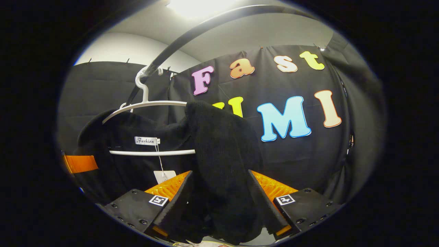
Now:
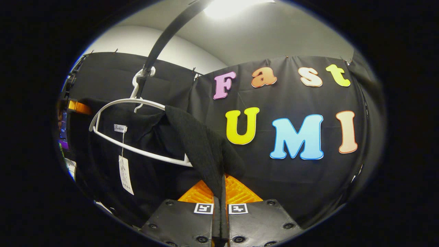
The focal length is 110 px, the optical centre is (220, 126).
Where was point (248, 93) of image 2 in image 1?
[228, 84]
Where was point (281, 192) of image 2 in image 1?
[282, 170]
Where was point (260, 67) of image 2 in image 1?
[237, 59]
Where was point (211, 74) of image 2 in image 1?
[187, 71]
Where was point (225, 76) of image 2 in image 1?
[203, 71]
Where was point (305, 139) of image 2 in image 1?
[291, 119]
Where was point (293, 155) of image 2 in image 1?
[283, 136]
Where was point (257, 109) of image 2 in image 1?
[241, 99]
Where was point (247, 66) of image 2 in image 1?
[224, 59]
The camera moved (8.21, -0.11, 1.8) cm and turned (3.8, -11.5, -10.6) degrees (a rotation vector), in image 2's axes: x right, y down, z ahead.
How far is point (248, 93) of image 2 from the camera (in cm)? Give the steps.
In image 1: (228, 84)
Lens distortion: too large to triangulate
Depth ≈ 82.5 cm
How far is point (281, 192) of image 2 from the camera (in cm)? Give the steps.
In image 1: (282, 170)
Lens distortion: too large to triangulate
Depth ≈ 47.0 cm
